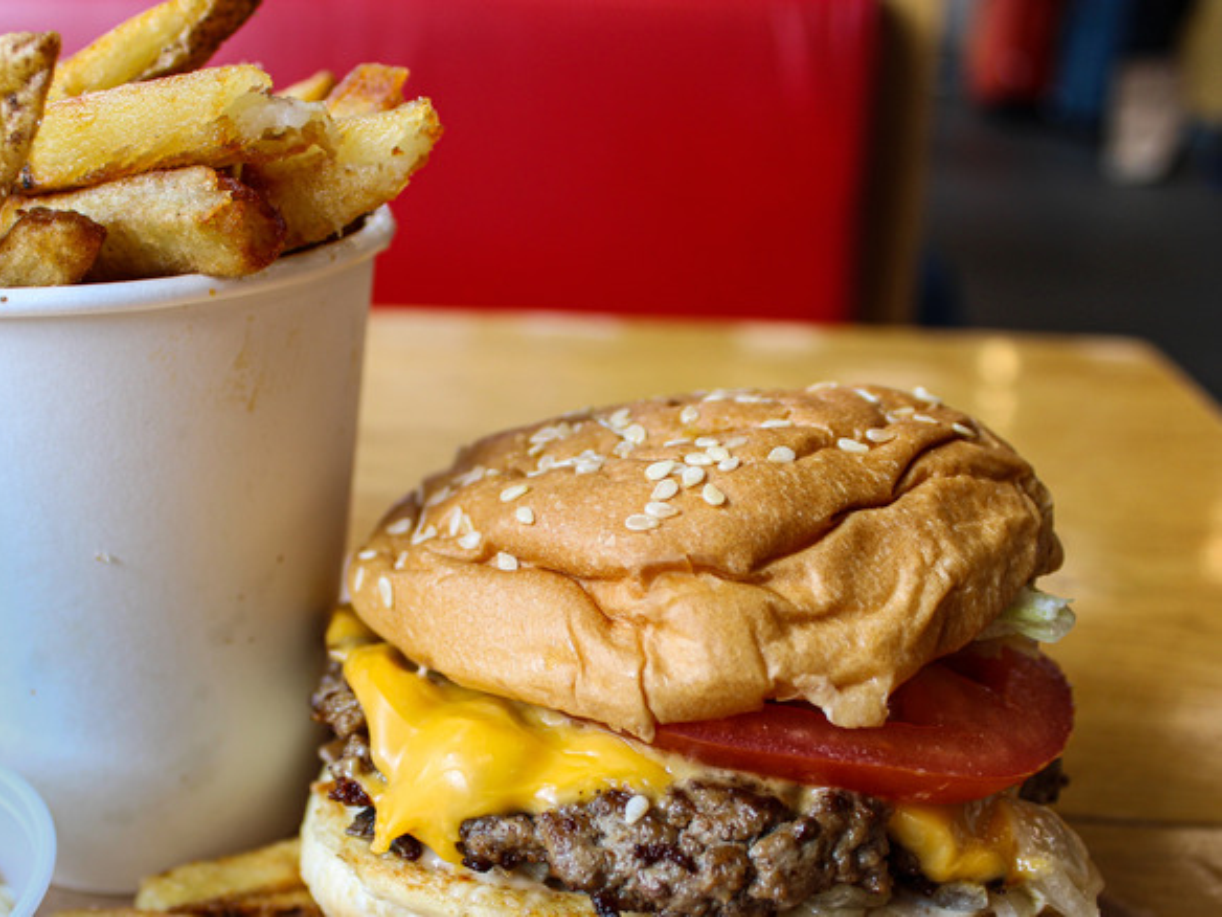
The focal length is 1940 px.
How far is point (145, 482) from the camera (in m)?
0.30
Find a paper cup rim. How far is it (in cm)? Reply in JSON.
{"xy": [88, 294], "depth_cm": 28.1}
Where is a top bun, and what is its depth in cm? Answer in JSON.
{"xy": [712, 555], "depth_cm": 28.5}
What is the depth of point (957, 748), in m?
0.29
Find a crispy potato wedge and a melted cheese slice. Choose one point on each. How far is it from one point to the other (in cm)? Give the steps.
Crispy potato wedge: pixel (170, 128), depth: about 27.7 cm
Melted cheese slice: pixel (566, 763), depth: about 29.5 cm
Offset across the image: about 11.0 cm
Depth offset = 29.5 - 27.7 = 1.8 cm
Straight-line distance = sqrt(offset across the image^2 + depth offset^2) = sqrt(11.0^2 + 1.8^2) = 11.1 cm
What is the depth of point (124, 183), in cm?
28.0
